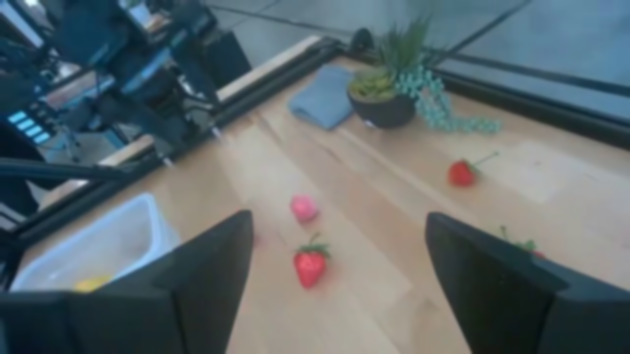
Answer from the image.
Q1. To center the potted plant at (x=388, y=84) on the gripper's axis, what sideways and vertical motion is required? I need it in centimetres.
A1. 8.3 cm to the right and 2.5 cm up should do it.

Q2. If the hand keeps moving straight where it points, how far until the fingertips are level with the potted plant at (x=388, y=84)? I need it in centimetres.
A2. 33.1 cm or so.

